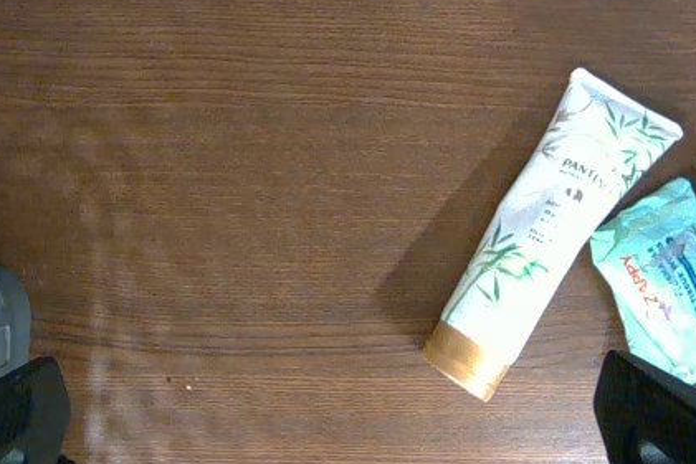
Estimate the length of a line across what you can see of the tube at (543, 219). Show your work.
True span ~ 21.0 cm
Edges: (436, 366), (631, 99)
Apparent span = sqrt((631 - 436)**2 + (366 - 99)**2) = 331 px
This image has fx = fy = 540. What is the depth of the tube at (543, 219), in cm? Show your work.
Distance = focal length * true span / apparent span = 540 * 21.0 / 331 = 34.3 cm
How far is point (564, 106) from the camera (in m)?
0.347
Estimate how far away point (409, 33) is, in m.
0.358
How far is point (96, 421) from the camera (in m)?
0.349
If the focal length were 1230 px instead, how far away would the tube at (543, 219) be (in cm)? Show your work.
Distance = focal length * true span / apparent span = 1230 * 21.0 / 331 = 78.0 cm
